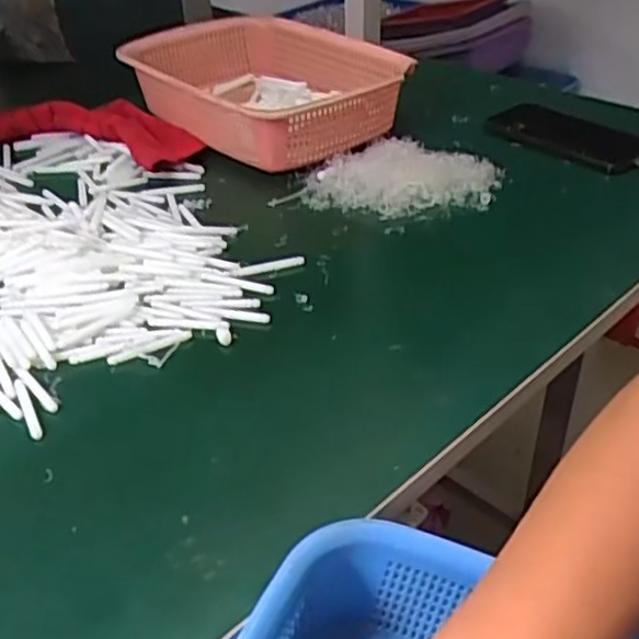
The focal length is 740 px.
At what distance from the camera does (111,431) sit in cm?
44.9

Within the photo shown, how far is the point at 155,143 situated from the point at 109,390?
33.4 centimetres

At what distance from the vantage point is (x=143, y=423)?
45.3 cm

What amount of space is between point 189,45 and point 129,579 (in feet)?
2.213

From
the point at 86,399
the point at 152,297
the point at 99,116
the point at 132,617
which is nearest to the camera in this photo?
the point at 132,617

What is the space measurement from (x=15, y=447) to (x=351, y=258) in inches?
11.17

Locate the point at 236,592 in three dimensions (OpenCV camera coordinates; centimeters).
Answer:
(-4.0, 13.1, 35.5)

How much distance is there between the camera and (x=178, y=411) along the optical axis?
464mm

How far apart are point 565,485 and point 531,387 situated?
0.134 metres

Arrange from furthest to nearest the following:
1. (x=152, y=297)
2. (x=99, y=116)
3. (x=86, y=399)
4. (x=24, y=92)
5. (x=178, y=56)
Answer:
1. (x=24, y=92)
2. (x=178, y=56)
3. (x=99, y=116)
4. (x=152, y=297)
5. (x=86, y=399)

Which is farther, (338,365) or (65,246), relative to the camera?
(65,246)

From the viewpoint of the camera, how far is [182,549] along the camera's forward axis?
1.243 feet

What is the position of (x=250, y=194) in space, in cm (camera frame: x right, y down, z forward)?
(-6.4, -11.5, 69.2)

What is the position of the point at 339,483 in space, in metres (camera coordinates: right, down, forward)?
(0.011, 0.090, 0.406)

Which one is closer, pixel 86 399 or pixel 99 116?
pixel 86 399

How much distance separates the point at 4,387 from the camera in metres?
0.479

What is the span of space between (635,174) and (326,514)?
471mm

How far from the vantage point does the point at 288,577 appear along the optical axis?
351 mm

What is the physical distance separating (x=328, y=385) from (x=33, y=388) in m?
0.189

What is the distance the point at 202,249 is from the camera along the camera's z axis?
0.601 m

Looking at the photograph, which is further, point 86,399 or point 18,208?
point 18,208

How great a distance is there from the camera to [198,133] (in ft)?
2.426

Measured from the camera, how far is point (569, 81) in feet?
5.772
